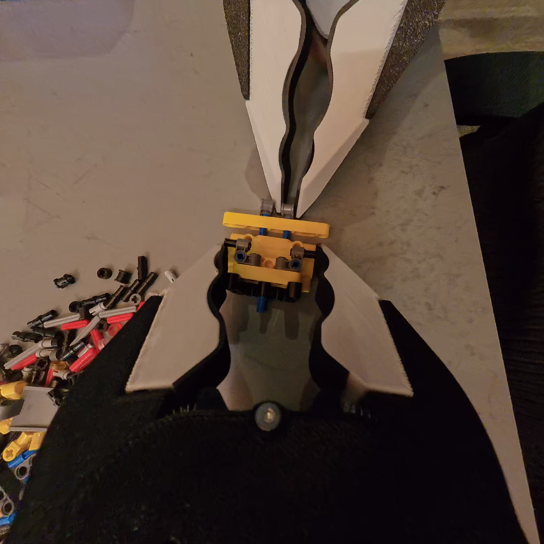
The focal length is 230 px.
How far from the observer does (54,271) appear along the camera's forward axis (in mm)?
156

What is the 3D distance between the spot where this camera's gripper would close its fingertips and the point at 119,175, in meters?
0.128

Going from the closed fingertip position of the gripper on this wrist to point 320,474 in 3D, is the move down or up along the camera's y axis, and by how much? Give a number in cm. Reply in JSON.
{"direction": "down", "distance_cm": 5.3}

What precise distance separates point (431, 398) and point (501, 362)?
0.420ft

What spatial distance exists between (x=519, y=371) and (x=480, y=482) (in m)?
0.147

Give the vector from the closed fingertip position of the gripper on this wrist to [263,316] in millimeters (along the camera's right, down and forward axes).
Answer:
(-5, 43, -5)

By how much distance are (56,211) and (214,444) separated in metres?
0.201

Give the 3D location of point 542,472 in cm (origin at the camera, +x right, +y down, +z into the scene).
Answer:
(15.9, 11.8, 13.4)

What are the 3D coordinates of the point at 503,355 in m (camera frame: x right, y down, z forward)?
(0.149, 0.054, 0.147)

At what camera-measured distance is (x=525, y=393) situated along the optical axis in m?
0.138

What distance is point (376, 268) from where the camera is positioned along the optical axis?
0.152 meters

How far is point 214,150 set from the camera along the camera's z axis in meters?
0.171

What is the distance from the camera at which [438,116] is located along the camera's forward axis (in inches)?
6.76

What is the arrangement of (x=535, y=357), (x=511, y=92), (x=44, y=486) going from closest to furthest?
(x=44, y=486) → (x=535, y=357) → (x=511, y=92)

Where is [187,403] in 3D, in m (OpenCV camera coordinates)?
(-0.024, 0.037, 0.065)

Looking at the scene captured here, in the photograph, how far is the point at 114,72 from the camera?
0.609 ft

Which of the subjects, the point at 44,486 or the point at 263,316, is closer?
the point at 44,486

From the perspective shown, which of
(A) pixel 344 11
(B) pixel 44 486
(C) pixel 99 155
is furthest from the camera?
(C) pixel 99 155

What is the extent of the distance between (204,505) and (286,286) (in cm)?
10.5

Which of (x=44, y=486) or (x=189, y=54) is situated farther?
(x=189, y=54)

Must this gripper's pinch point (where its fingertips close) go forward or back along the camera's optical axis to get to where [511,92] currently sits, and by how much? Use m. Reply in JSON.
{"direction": "forward", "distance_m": 0.114}

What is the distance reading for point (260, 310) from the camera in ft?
0.447

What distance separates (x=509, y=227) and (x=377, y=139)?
10.6cm

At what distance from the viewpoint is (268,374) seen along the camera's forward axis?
141 millimetres

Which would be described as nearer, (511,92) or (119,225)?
(119,225)

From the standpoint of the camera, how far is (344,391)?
0.218ft

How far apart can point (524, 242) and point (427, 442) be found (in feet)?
0.541
